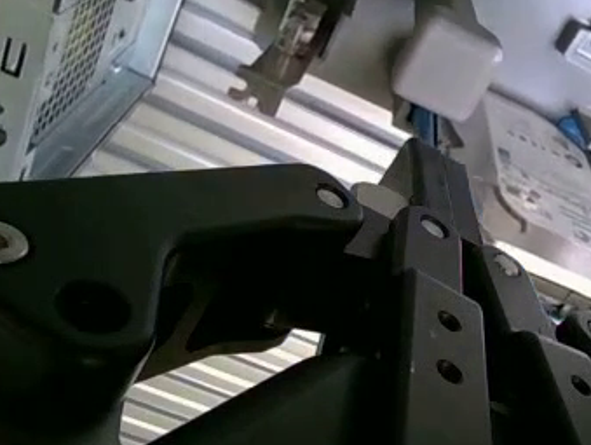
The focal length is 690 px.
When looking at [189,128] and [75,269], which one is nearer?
[75,269]

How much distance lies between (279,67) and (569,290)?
5.30 inches

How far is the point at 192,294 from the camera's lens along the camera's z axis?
9.8 centimetres

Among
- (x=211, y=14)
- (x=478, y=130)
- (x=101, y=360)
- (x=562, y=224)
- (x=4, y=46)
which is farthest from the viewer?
(x=211, y=14)

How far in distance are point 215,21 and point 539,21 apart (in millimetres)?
166

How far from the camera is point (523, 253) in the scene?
0.793 ft

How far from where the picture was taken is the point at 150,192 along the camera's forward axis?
3.73 inches

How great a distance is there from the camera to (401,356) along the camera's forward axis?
0.262 feet

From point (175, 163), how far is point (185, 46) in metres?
0.07

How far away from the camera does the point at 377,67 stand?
35.8 cm

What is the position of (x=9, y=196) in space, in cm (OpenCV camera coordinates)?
(-3.2, -0.3, 8.4)

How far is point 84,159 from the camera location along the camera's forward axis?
30.5 centimetres

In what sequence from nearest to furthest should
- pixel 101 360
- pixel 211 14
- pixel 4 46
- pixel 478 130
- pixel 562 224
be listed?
pixel 101 360 < pixel 4 46 < pixel 562 224 < pixel 478 130 < pixel 211 14

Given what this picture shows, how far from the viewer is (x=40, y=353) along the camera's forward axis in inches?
2.68

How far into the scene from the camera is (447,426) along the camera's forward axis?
7.1cm

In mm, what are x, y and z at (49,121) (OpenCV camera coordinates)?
(-95, -40, 286)

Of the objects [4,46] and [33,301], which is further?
[4,46]

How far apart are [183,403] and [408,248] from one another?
44.5 centimetres

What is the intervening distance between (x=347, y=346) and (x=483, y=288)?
1.02 inches

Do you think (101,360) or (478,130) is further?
(478,130)

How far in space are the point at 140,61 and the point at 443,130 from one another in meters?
0.17

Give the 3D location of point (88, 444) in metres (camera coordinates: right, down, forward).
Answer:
(-0.020, 0.022, 0.073)

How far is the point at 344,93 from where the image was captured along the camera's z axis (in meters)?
0.38
